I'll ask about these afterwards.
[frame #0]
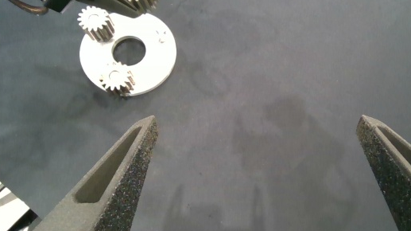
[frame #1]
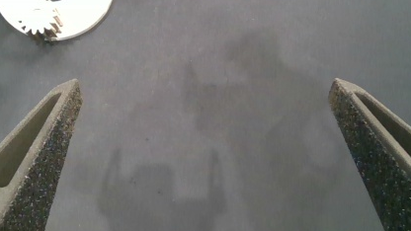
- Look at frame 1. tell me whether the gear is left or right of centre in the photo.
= left
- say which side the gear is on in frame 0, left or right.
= left
